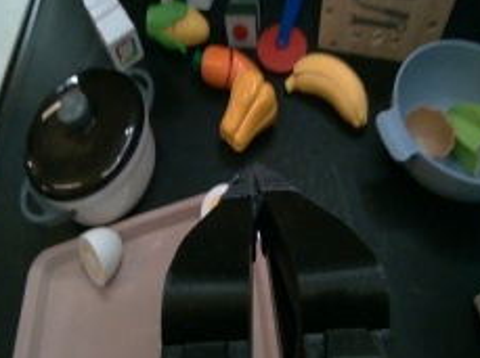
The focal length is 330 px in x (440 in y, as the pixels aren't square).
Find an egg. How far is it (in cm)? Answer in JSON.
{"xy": [101, 254], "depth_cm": 27.8}
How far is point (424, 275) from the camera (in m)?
0.27
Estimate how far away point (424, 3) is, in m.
0.33
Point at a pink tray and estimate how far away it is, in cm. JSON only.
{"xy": [66, 348], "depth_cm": 27.1}
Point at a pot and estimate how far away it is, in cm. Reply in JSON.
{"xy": [86, 139], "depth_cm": 28.7}
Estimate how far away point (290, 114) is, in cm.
36.7
